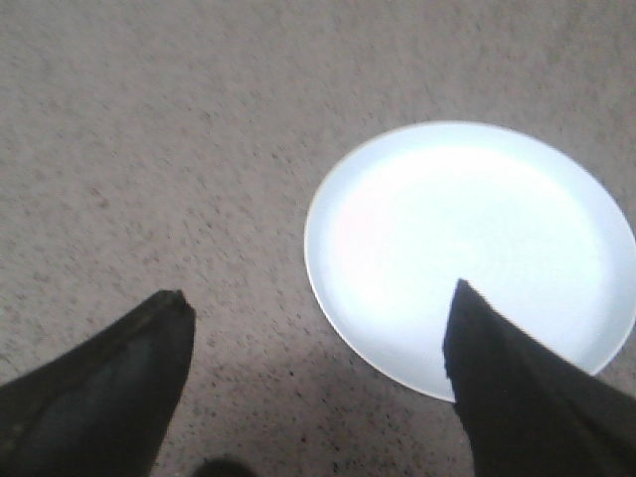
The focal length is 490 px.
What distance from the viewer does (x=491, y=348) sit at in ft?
0.306

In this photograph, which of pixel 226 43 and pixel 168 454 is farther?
pixel 226 43

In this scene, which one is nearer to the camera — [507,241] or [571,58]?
[507,241]

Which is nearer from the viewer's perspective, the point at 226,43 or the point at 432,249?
the point at 432,249

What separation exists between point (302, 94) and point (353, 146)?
64mm

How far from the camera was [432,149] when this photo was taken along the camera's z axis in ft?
1.078

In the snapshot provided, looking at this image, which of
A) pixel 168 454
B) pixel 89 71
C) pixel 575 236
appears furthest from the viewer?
pixel 89 71

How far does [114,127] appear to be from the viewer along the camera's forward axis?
362mm

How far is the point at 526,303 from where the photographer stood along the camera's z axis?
0.274m

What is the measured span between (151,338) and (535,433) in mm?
69

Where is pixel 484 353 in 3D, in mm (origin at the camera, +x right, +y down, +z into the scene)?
(32, 27, 96)

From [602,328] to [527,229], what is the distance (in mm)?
69

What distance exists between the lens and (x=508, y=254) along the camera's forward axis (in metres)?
0.291

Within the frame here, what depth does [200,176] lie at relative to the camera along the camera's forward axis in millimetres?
334

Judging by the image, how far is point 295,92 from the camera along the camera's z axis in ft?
1.228

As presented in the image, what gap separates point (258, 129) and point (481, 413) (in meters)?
0.288

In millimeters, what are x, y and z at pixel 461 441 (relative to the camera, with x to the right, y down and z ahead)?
(69, 109, 238)

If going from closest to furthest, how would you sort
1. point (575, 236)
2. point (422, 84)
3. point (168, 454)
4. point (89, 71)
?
point (168, 454) < point (575, 236) < point (422, 84) < point (89, 71)

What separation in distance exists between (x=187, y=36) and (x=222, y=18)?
0.036m

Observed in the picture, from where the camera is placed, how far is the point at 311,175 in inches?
13.07

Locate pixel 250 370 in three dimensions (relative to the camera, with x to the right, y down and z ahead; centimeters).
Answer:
(-3.6, 8.2, 26.2)

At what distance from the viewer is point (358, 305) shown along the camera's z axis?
27.7cm

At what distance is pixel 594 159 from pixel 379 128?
0.473 ft
